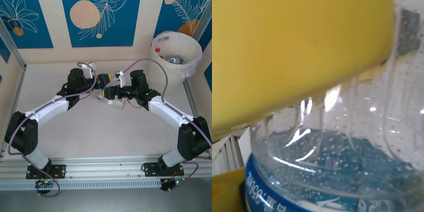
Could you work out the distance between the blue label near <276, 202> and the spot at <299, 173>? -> around 1.3 centimetres
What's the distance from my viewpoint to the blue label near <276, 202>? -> around 6.4 centimetres
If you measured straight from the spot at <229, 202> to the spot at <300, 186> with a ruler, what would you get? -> around 2.5 centimetres
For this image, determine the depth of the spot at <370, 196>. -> around 6.4 centimetres
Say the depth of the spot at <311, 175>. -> around 7.1 centimetres
